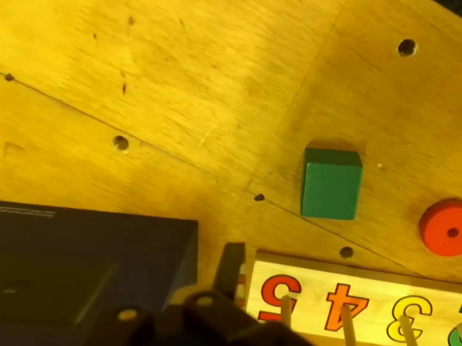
Operator: In the real world, how wide is the green block in meters?
Robot: 0.032 m
Operator: Which one's further back, the numbered peg rack or the blue box?
Robot: the numbered peg rack
Operator: Guess how far the table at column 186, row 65 is from the lens. Measure in meters.
Robot: 0.240 m
